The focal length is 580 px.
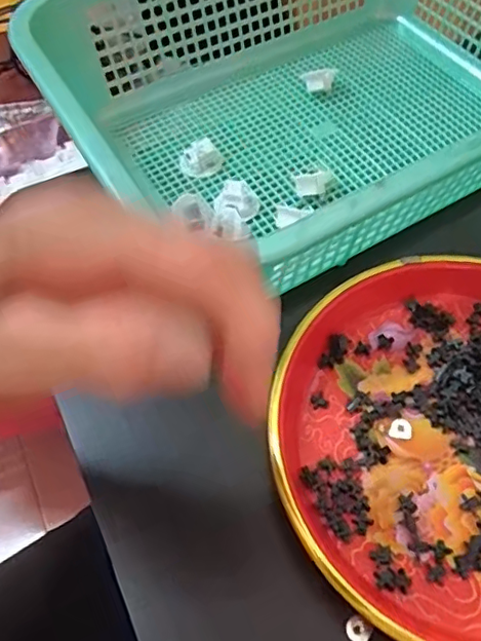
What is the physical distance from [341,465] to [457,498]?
0.063 m

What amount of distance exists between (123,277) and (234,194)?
26.2cm

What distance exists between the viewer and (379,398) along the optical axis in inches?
13.32

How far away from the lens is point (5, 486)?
113.4 cm

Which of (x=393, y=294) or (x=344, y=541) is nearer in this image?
(x=344, y=541)

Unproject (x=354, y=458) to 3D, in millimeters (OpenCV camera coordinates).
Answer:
(63, 75, 321)

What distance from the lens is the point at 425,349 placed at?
0.354 m

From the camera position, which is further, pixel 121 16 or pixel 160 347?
pixel 121 16

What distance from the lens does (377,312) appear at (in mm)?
368

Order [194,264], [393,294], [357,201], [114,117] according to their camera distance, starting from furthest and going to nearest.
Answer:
[114,117] → [393,294] → [357,201] → [194,264]

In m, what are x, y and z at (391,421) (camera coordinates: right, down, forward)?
(0.086, 0.057, 0.331)

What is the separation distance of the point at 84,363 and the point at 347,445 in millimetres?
209

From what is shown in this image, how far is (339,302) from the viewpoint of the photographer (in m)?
0.353

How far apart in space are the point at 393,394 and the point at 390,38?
1.229 ft

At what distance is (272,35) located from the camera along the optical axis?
1.683 ft

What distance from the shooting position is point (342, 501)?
1.016 ft

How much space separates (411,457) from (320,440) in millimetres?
51

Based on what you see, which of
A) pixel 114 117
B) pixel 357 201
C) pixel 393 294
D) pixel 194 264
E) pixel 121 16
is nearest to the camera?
pixel 194 264

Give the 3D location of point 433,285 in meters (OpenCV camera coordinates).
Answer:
(0.125, -0.023, 0.370)

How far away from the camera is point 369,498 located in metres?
0.310

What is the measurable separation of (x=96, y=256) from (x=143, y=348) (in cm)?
2.9

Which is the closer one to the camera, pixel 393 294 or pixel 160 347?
pixel 160 347

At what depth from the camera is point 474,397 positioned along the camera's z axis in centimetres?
33.2
